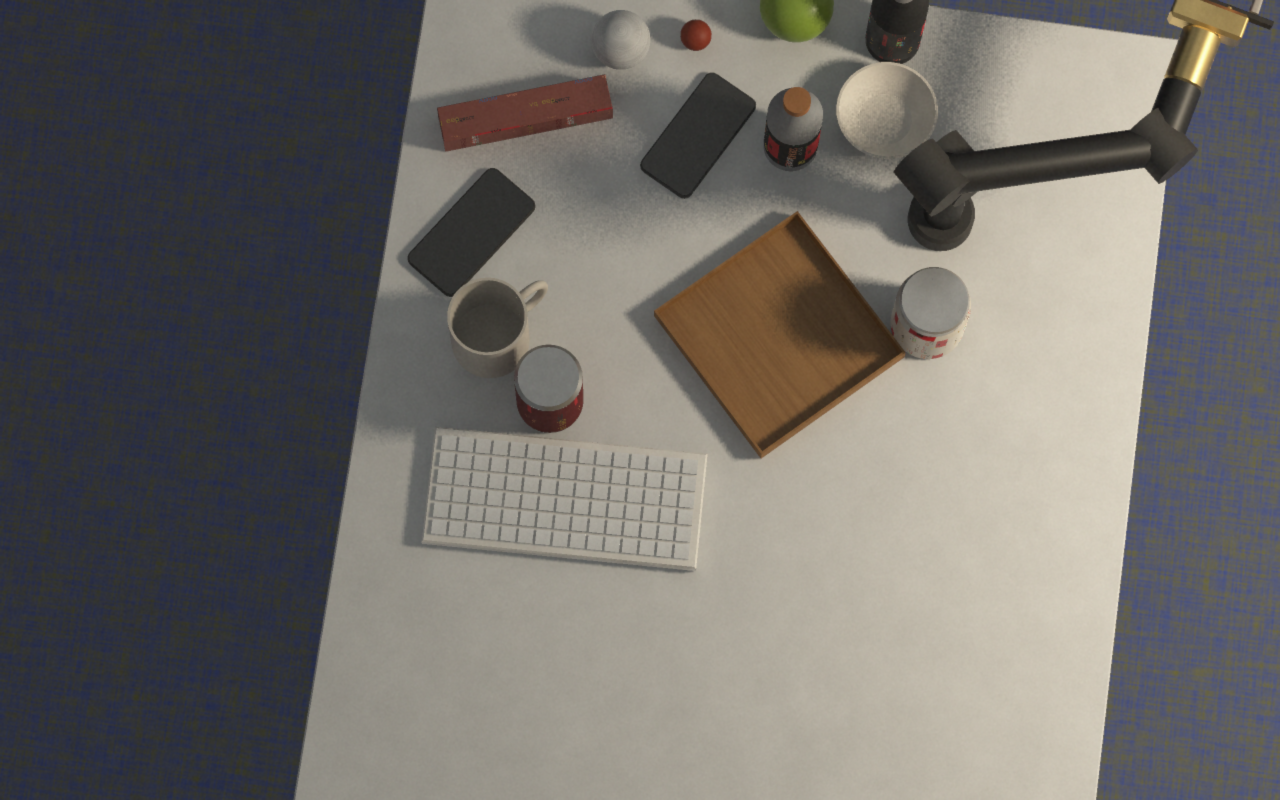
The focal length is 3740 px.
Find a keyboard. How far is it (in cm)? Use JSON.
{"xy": [564, 498], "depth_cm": 408.8}
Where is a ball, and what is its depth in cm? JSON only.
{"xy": [620, 39], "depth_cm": 416.4}
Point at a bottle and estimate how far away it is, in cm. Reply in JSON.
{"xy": [792, 129], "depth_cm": 407.6}
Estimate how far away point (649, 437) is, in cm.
412.2
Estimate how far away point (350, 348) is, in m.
4.810
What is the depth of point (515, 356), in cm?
409.0
